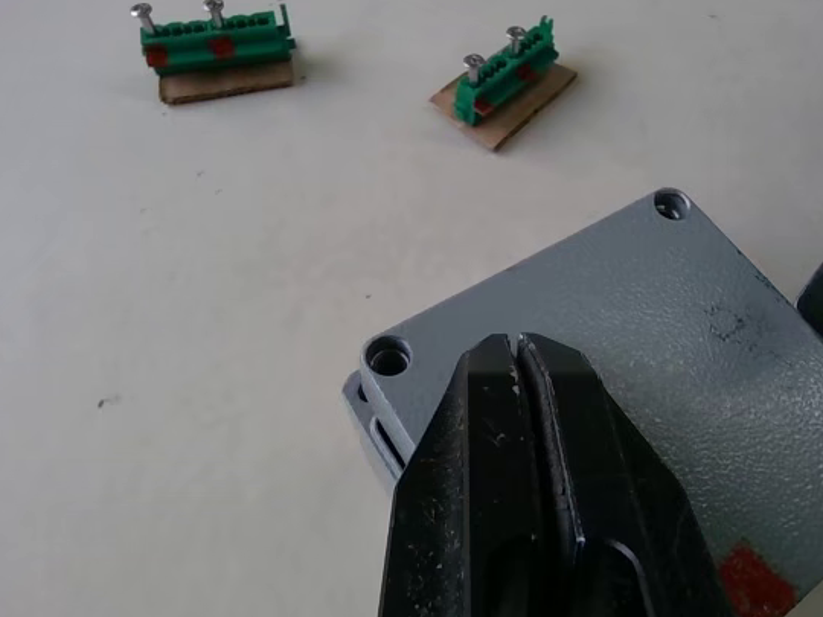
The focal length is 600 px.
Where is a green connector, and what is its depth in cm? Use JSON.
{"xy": [493, 83], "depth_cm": 20.0}
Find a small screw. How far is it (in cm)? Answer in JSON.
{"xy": [140, 11], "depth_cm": 18.6}
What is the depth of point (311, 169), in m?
0.20
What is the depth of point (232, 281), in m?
0.17
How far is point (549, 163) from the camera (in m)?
0.21
